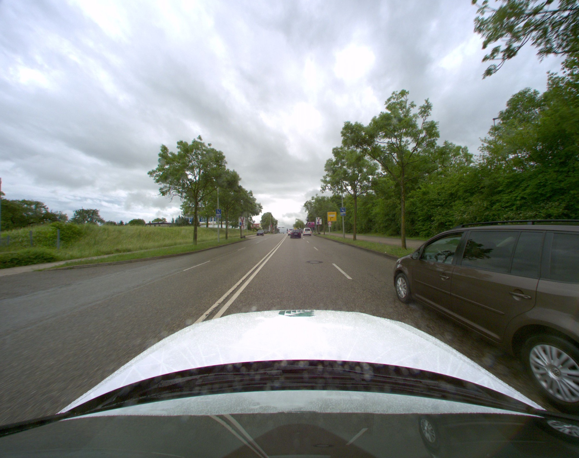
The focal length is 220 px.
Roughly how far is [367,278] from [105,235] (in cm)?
2472

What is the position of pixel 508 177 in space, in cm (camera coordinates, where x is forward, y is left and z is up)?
(1320, -1313, 302)

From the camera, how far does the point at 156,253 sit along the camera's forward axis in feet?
47.6

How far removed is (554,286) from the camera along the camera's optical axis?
186 cm

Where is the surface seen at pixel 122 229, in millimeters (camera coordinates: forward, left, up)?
(23787, 18834, -220)

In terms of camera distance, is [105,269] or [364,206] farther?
[364,206]

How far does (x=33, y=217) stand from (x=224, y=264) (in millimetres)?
58079

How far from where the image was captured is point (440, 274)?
3.32 metres

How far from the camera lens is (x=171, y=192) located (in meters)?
22.2

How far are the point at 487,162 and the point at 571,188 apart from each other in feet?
16.8

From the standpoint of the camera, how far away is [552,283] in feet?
6.15

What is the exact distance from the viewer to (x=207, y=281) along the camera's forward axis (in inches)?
265

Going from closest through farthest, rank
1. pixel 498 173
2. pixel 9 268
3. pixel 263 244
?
1. pixel 9 268
2. pixel 498 173
3. pixel 263 244

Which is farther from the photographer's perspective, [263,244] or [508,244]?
[263,244]

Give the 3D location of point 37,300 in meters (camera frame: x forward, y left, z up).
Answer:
(5.59, 6.60, -1.85)

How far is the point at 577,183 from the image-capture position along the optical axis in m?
10.1

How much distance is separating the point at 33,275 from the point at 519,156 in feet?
80.8

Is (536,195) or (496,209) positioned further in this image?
(496,209)

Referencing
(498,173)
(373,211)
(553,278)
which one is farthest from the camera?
(373,211)

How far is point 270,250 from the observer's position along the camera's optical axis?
1570cm

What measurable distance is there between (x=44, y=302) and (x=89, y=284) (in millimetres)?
2040

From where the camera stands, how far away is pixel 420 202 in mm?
22336

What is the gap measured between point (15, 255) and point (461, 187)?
27.6 metres
